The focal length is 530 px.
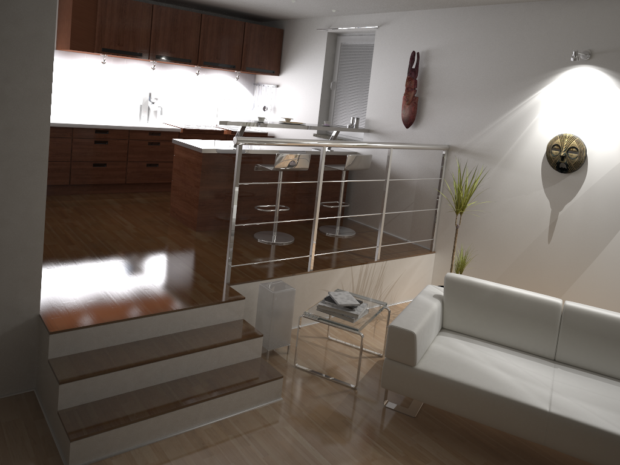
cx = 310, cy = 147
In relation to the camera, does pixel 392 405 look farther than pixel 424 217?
No

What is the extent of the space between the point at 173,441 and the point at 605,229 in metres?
3.26

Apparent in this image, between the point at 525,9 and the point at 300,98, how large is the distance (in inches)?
125

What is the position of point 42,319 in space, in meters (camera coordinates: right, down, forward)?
(-1.49, 0.96, 2.95)

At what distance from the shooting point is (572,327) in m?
3.20

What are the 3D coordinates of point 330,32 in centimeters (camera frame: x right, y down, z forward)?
(25, -142, 655)

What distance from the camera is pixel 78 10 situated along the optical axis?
565cm

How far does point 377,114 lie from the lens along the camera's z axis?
19.1ft

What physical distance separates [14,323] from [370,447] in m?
2.06

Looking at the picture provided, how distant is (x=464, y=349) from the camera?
3245mm

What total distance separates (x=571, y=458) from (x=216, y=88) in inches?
231

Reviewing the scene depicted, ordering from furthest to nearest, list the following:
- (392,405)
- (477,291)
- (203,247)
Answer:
(203,247), (477,291), (392,405)

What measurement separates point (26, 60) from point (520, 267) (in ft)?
13.0

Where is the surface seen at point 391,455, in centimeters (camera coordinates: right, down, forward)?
(43, 163, 280)

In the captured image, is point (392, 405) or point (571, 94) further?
point (571, 94)

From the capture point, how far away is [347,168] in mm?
5221

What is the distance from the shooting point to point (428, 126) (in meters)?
5.26

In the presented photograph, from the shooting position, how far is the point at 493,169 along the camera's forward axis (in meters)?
4.69

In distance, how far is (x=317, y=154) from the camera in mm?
5718

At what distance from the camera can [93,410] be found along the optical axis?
8.77ft

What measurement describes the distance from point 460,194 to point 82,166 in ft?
13.4

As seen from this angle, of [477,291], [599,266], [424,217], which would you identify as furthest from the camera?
[424,217]

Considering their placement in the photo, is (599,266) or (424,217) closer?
(599,266)
